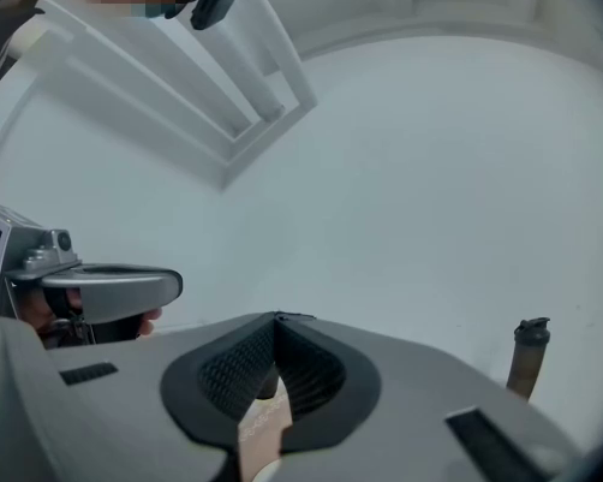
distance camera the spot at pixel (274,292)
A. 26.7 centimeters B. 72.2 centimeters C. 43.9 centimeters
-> B
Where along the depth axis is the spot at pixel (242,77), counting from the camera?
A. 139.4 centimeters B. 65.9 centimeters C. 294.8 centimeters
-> B
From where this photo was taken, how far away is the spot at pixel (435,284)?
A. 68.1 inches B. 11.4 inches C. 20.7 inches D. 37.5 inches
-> C
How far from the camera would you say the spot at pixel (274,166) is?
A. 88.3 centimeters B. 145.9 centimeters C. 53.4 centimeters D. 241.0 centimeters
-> A
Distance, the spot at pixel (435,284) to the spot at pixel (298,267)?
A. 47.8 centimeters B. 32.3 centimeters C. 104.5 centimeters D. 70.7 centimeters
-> A
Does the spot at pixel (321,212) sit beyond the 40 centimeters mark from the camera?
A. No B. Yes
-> B
